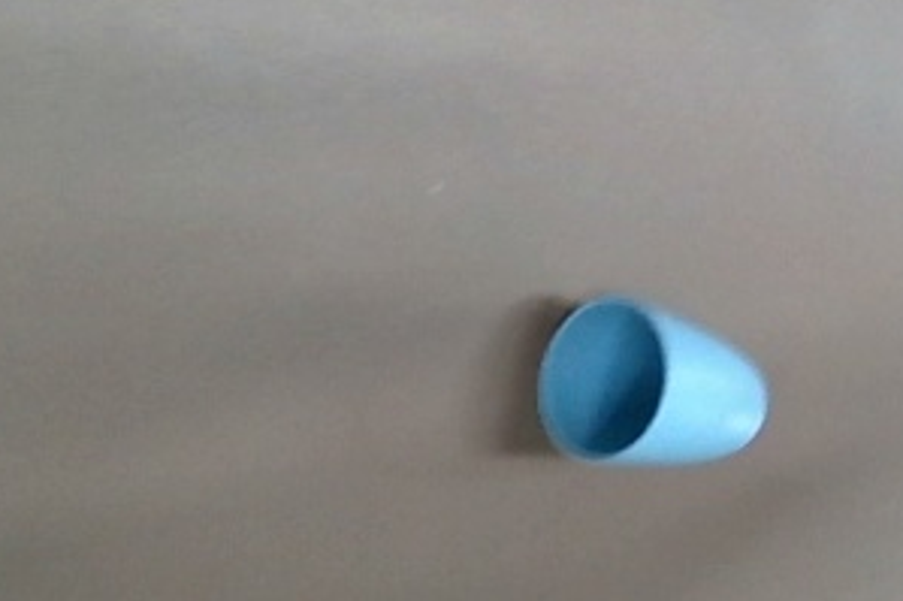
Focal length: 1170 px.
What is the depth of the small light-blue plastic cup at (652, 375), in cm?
56.6
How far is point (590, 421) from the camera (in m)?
0.590
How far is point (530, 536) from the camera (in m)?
0.594
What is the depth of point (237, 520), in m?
0.486
